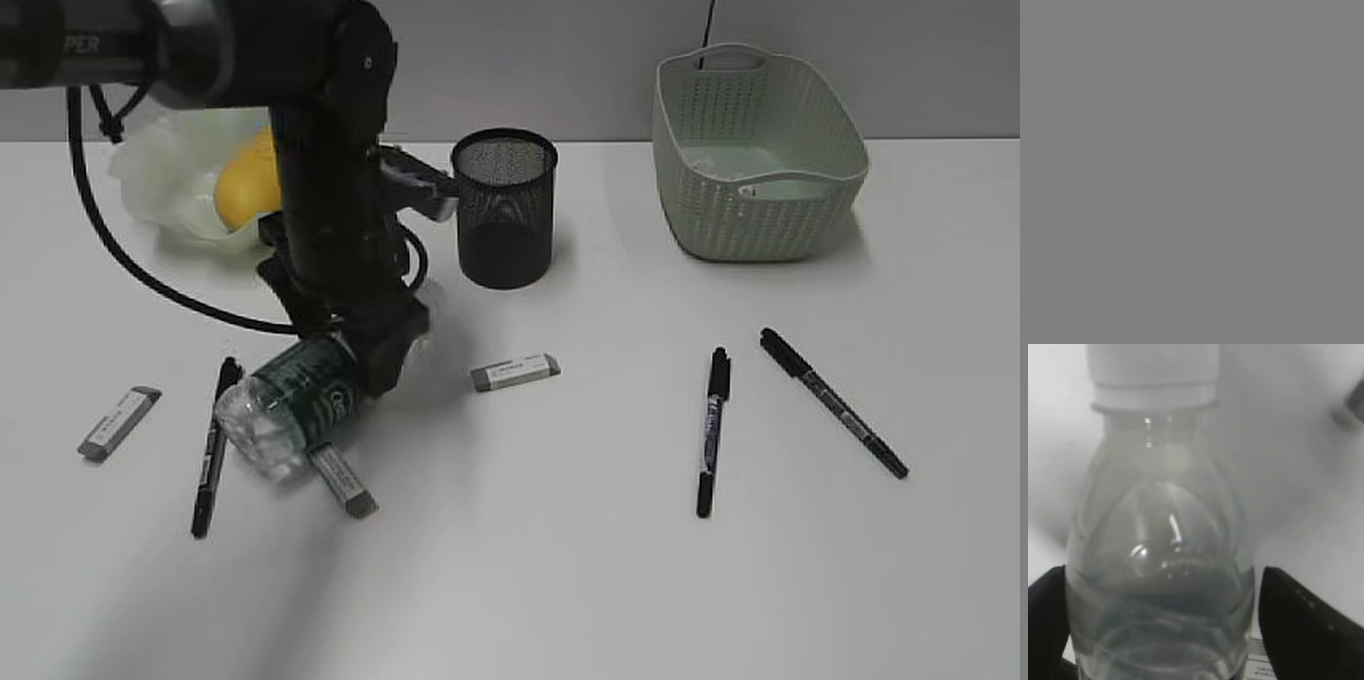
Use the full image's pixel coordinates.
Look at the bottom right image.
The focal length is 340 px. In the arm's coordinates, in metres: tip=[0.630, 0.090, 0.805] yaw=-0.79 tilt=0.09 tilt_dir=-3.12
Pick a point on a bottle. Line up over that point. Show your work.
Bottle: at (1158, 555)
Going straight down, the gripper lands at: (1165, 573)
Offset right in the image ≈ -0.004 m
Offset up in the image ≈ 0.005 m
Image right, in the arm's axes = (cos(yaw), sin(yaw)) = (cos(-0.79), sin(-0.79)) = (0.704, -0.710)
Image up, in the arm's axes = (-sin(yaw), cos(yaw)) = (0.710, 0.704)
Move = offset right * image right + offset up * image up = -0.004 * (0.704, -0.710) + 0.005 * (0.710, 0.704) = (0.001, 0.006) m
Goal = tip + move = (0.630, 0.090) + (0.001, 0.006) = (0.631, 0.096) m
Length of the move = sqrt(0.001^2 + 0.006^2) = 0.006 m
Lined up before the move (within 0.02 m)? 0.006 < 0.02, so yes
